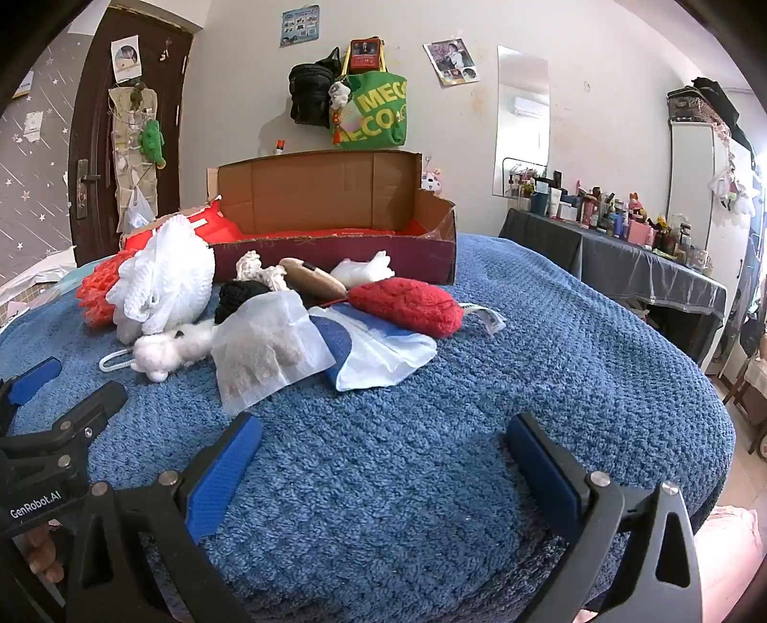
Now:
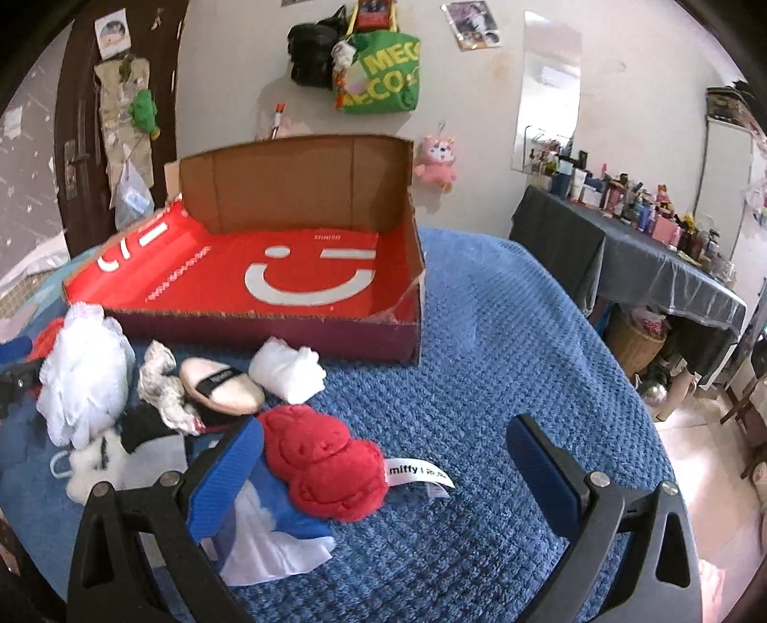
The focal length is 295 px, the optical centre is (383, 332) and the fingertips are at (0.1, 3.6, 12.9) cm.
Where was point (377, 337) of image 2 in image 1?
[426, 255]
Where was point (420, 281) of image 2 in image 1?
[454, 210]
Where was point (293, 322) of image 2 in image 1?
[367, 240]
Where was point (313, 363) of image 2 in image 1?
[386, 264]
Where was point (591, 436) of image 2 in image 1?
[592, 317]
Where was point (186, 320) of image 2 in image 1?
[272, 245]
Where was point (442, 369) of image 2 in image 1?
[471, 286]
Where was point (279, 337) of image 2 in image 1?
[352, 258]
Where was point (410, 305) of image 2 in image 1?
[448, 228]
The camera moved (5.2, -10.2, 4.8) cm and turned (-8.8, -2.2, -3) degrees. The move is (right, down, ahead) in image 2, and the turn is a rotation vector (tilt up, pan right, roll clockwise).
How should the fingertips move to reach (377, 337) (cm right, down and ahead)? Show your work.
Same point in image 1: (426, 255)
Lens distortion: small
Corrected for the turn = (426, 255) rotated by (8.8, 2.2, 3) degrees = (446, 206)
Parallax in y = 206 - 337 = -131 px
Pixels from centre = 206 - 332 = -126 px
Depth = (focal length * move down - pixels from centre * move ahead) / parallax = (295 * (-10.2) - (-126) * 4.8) / (-131) = (-3009 - (-604.8)) / (-131) = -2404.2 / (-131) = 18.4 cm
Right of the camera = (x - centre x) * depth / focal length = (377 - 383) * 18.4 / 295 = -0.4 cm
Down from the camera = (y - centre y) * depth / focal length = (337 - 332) * 18.4 / 295 = 0.3 cm
From the fingertips = (right, down, depth) - fingertips = (-0.4, 0.3, 18.4) - (0.1, 3.6, 12.9) = (-0.5, -3.3, 5.5) cm
Between the fingers? no
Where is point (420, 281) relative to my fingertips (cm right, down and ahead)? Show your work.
Same point in image 1: (454, 210)
Lens distortion: too large to triangulate
Depth by eye ~ 15.3 cm
Right of the camera = (x - centre x) * depth / focal length = (420 - 383) * 15.3 / 295 = 1.9 cm
Down from the camera = (y - centre y) * depth / focal length = (281 - 332) * 15.3 / 295 = -2.6 cm
From the fingertips = (right, down, depth) - fingertips = (1.9, -2.6, 15.3) - (0.1, 3.6, 12.9) = (1.8, -6.2, 2.4) cm
Between the fingers? no
